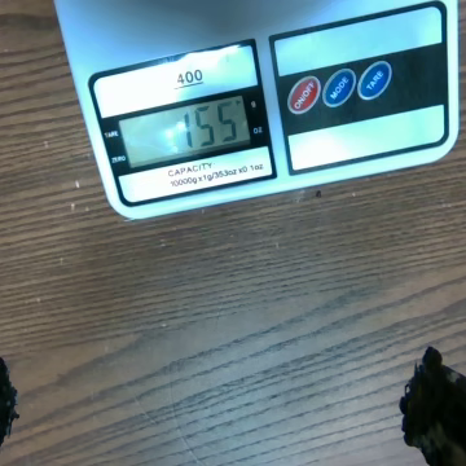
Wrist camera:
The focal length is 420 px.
the display how wide
Reply in plain English. To grasp the display, the gripper must open about 20 mm.
Determine the length of the display. Reply in plain English. Based on the photo, the length of the display is estimated at 52 mm.
